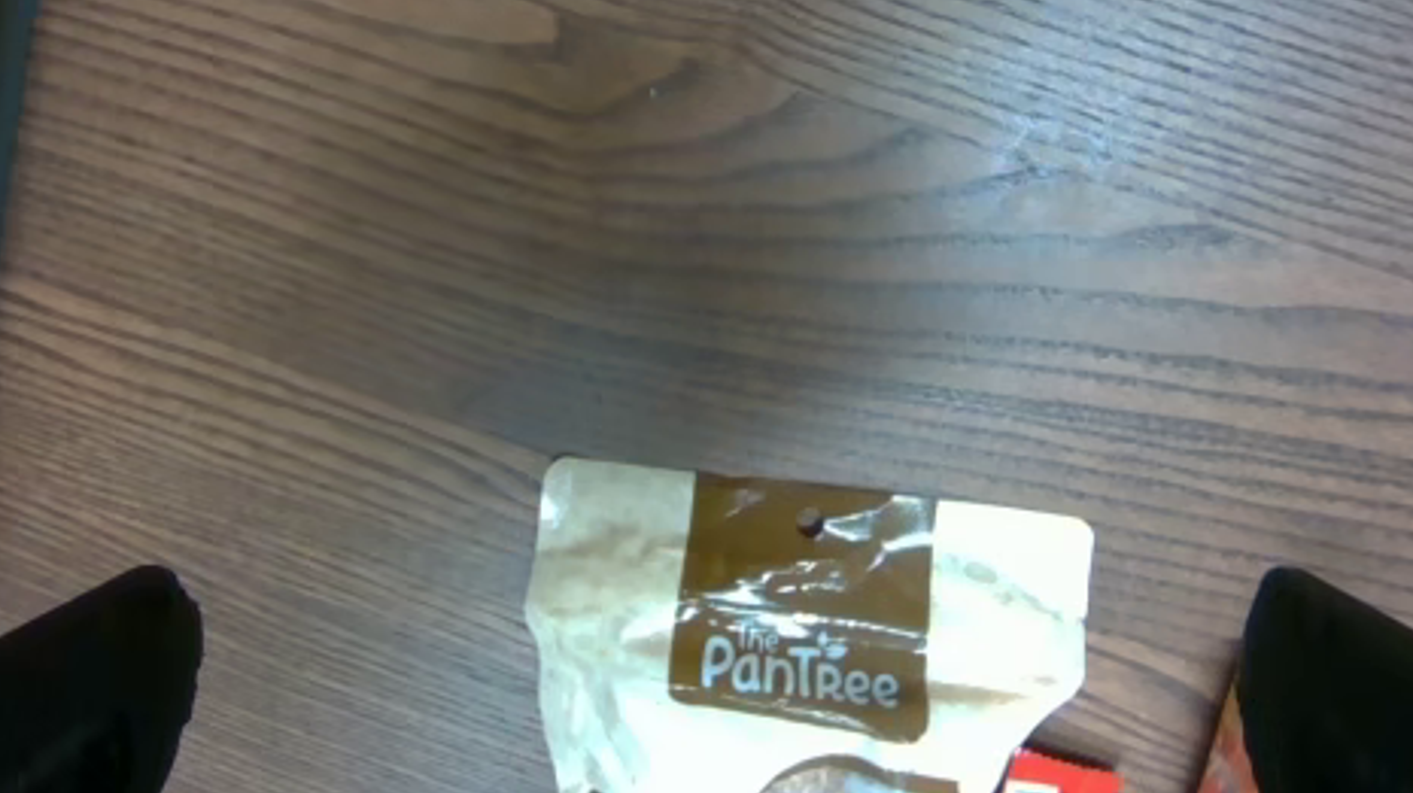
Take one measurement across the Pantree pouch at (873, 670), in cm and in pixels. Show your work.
Actual size ≈ 15.3 cm
Opposite edges: (536, 635), (1073, 691)
Size in the image = √((1073 - 536)² + (691 - 635)²) = 540 px
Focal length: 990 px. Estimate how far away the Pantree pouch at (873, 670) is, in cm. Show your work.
Depth = focal length × actual size / size in the image = 990 × 15.3 / 540 = 28.1 cm
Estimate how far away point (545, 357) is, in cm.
28.5
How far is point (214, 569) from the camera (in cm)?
31.0
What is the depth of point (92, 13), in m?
0.280
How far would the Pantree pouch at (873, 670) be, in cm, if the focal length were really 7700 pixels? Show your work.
Depth = focal length × actual size / size in the image = 7700 × 15.3 / 540 = 218.2 cm
